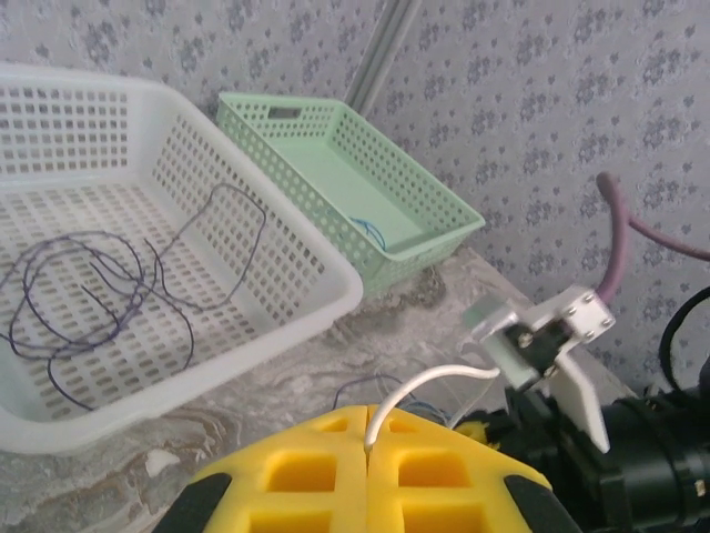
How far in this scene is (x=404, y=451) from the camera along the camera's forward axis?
0.232 feet

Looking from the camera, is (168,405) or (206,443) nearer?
(168,405)

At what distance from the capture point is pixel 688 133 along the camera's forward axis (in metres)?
0.588

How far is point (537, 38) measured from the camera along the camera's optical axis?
2.206ft

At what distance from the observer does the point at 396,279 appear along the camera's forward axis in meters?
0.558

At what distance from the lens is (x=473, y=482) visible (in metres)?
0.062

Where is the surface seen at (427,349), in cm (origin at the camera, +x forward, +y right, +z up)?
(51.0, 7.9, -9.6)

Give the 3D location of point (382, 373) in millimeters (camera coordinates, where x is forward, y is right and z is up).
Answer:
(451, 23, -110)

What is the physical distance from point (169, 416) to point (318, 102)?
54.8 centimetres

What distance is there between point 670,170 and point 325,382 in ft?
1.862

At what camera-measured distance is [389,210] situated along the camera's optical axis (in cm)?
70.8

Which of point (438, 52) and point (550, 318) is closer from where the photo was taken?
point (550, 318)

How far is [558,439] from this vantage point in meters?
0.209

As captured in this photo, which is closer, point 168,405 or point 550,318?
point 550,318

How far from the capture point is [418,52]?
796 millimetres

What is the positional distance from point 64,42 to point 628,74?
0.721 meters

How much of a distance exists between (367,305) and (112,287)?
26.8 centimetres
